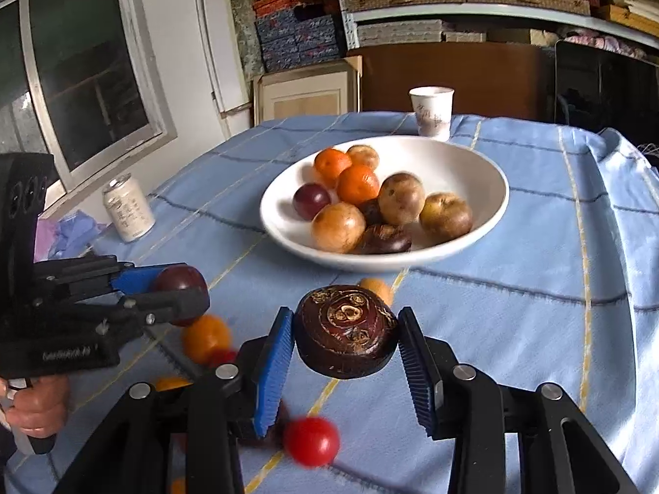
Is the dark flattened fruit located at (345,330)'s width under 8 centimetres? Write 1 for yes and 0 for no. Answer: 1
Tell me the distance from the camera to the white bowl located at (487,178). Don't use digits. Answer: thirty centimetres
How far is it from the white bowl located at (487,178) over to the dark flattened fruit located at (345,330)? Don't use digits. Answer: twenty-six centimetres
